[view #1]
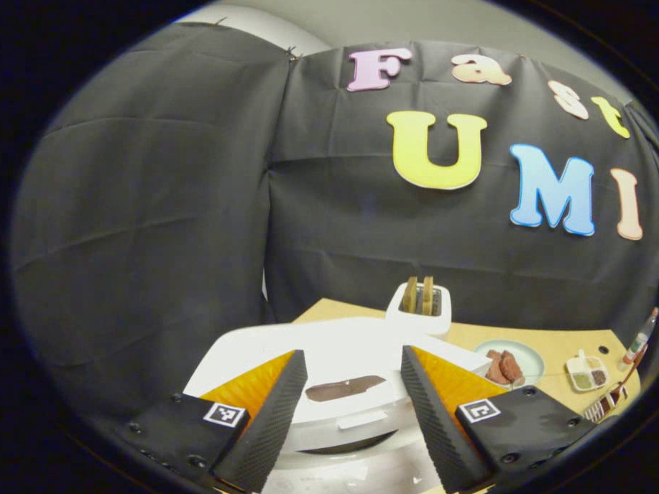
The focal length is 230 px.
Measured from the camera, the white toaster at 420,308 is 18.2 inches away.
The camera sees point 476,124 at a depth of 22.9 inches.
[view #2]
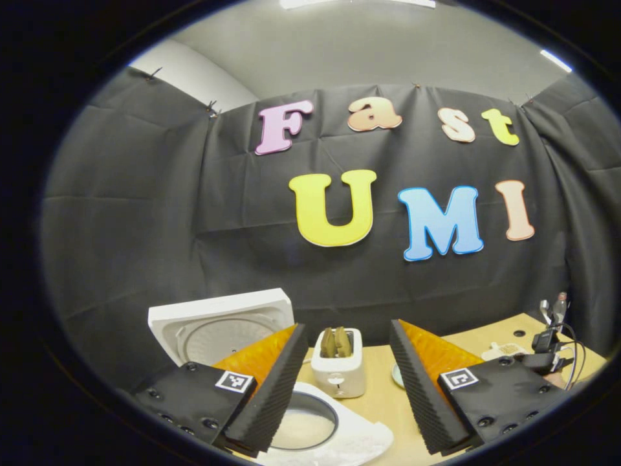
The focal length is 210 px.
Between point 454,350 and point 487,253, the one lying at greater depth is point 487,253.
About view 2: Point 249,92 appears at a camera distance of 80.5 inches.
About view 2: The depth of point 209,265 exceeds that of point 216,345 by 24.9 inches.
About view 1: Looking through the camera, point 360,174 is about 31.6 inches away.
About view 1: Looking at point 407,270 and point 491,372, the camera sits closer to point 491,372.
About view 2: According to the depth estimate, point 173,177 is 32.5 inches from the camera.
